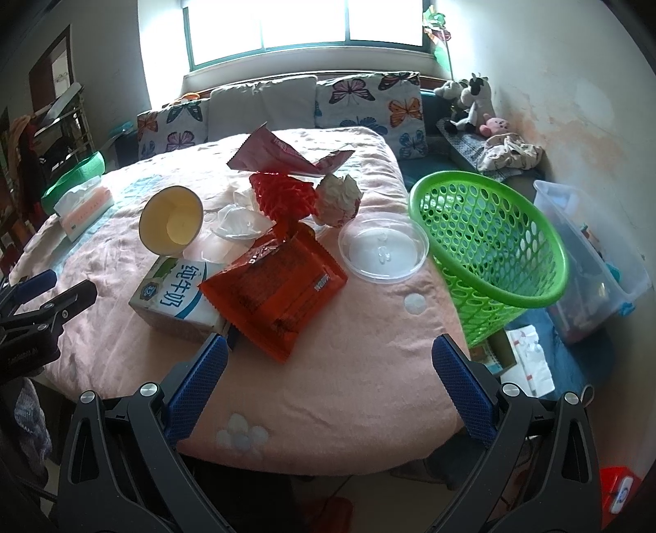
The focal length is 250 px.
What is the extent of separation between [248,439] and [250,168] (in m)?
0.254

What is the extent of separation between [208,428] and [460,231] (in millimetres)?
504

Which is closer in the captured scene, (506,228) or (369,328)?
(369,328)

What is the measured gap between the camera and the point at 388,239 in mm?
280

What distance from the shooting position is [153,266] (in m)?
0.209

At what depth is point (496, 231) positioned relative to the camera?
40.6 cm

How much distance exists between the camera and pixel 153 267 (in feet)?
0.683

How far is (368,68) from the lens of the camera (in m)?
1.511

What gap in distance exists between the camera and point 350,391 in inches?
6.68

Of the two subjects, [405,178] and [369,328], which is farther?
[405,178]

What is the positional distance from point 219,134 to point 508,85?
151.8 cm

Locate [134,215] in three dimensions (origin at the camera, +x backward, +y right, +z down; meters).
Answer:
(-0.371, -0.375, -0.093)

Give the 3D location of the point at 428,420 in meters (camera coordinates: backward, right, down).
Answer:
(-0.148, 0.072, 0.113)

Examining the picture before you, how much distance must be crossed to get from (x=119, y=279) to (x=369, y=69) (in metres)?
2.070

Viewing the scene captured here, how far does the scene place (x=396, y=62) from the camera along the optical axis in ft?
4.778

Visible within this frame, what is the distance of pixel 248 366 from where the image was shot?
7.26 inches

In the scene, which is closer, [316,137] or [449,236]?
[449,236]

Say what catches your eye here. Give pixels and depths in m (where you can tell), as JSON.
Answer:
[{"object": "orange snack bag", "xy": [279, 295], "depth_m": 0.191}, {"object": "green basket", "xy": [491, 246], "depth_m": 0.427}, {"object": "clear plastic lid", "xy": [383, 250]}, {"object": "tipped paper cup", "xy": [172, 222], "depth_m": 0.227}, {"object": "crumpled wrapper ball", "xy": [340, 197], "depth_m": 0.260}, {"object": "round worktop", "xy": [348, 369], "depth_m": 0.182}]
